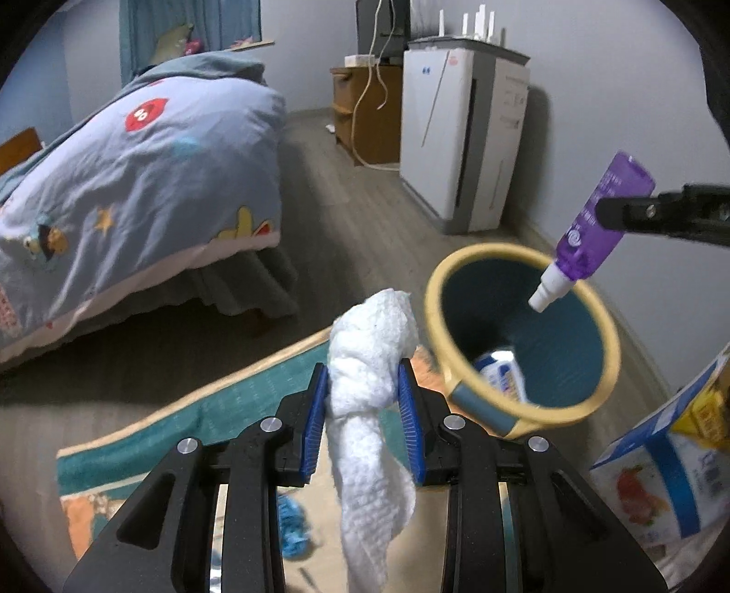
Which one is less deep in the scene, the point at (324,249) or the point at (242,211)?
The point at (242,211).
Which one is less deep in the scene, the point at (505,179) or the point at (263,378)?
The point at (263,378).
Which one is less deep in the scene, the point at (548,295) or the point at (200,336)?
The point at (548,295).
